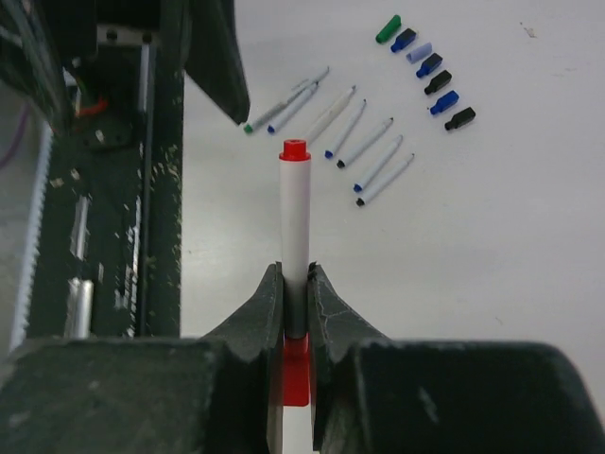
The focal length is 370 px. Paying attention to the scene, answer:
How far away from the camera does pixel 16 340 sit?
0.369 metres

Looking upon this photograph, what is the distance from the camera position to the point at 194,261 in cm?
38.5

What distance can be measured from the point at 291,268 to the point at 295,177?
0.101 ft

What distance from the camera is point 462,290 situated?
35.5 cm

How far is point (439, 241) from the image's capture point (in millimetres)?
371

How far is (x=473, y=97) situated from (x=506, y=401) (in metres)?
0.459

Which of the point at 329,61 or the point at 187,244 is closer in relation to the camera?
the point at 187,244

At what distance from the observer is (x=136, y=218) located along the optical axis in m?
0.404

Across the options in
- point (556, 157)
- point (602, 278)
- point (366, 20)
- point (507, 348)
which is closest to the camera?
point (507, 348)

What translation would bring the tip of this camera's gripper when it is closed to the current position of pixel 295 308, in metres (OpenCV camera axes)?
(0.000, 0.004, -0.052)

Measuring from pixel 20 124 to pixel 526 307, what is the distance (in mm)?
610

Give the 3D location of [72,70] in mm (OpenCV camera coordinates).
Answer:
(-254, -174, 403)

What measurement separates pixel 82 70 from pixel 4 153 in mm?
151

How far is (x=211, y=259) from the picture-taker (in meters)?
0.385

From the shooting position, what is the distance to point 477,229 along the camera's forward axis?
0.372 meters

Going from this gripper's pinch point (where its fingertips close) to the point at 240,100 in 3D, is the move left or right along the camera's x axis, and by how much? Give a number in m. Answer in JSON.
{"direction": "left", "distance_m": 0.030}

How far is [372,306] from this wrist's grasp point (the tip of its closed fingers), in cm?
22.6

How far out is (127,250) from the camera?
1.292ft

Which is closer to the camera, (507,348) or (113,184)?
(507,348)

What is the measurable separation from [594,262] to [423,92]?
0.819 ft

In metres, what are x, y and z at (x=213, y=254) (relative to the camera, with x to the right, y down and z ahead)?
(-0.093, 0.028, 0.386)

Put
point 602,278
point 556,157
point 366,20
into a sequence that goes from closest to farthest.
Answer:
point 602,278 → point 556,157 → point 366,20

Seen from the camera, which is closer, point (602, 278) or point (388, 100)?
point (602, 278)

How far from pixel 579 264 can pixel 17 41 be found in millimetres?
447

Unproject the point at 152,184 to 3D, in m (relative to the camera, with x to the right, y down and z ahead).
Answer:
(-0.173, -0.050, 0.426)

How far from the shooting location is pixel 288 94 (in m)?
0.435

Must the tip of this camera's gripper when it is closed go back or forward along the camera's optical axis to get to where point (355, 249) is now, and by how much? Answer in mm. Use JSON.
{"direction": "forward", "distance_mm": 226}
